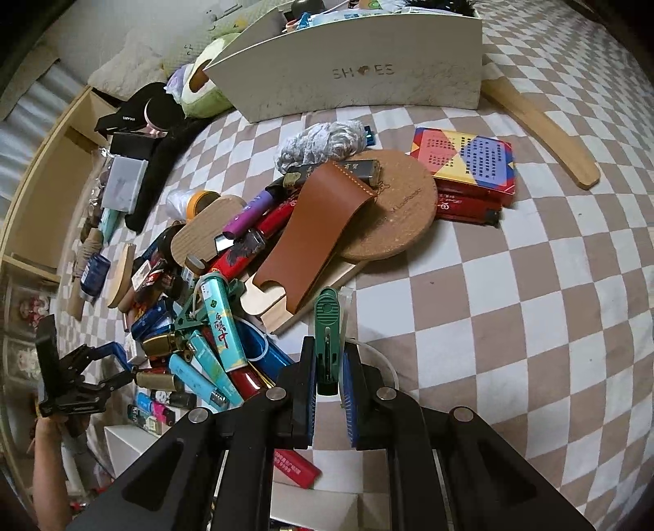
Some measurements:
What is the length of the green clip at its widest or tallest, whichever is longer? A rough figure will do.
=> 51 mm.
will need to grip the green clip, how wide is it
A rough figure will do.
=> 12 mm.
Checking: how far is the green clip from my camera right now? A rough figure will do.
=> 115 mm.
